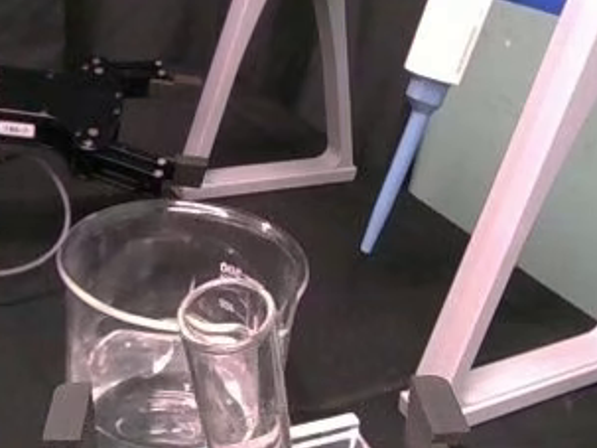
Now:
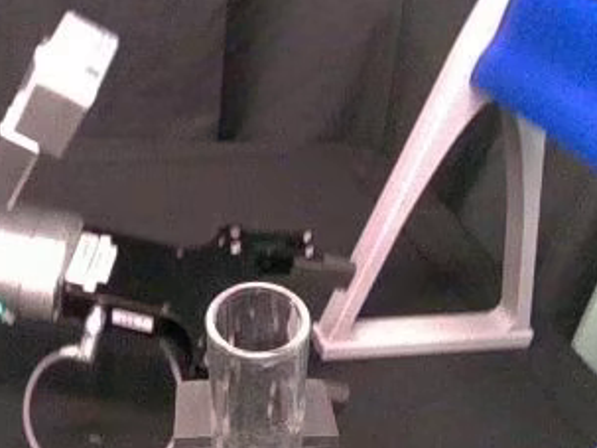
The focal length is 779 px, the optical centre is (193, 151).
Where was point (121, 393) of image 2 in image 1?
[7, 235]
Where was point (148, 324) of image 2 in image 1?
[30, 131]
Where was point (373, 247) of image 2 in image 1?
[215, 92]
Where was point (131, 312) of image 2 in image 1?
[13, 121]
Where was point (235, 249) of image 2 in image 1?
[98, 71]
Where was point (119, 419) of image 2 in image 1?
[9, 251]
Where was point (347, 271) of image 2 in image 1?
[194, 86]
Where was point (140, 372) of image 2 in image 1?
[23, 220]
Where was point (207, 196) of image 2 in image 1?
hidden
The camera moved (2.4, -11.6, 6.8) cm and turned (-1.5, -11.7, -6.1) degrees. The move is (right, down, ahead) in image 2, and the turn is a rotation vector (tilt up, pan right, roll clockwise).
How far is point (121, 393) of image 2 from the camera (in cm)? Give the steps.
Match in image 1: (7, 235)
Lens distortion: small
Corrected for the turn = (7, 235) rotated by (1.5, 11.7, 6.1) degrees = (163, 201)
Disparity in y = 201 - 393 = -192 px
Pixels from centre = 201 - 151 = 50 px
Depth = (focal length × move down - pixels from centre × move ahead) / disparity = (779 × (-11.6) - 50 × 6.8) / (-192) = (-9036.4 - 340) / (-192) = -9376.4 / (-192) = 48.8 cm
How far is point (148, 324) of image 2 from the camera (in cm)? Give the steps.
Match in image 1: (30, 131)
Lens distortion: small
Corrected for the turn = (30, 131) rotated by (1.5, 11.7, 6.1) degrees = (195, 103)
Disparity in y = 103 - 324 = -221 px
Pixels from centre = 103 - 151 = -48 px
Depth = (focal length × move down - pixels from centre × move ahead) / disparity = (779 × (-11.6) - (-48) × 6.8) / (-221) = (-9036.4 - (-326.4)) / (-221) = -8710 / (-221) = 39.4 cm
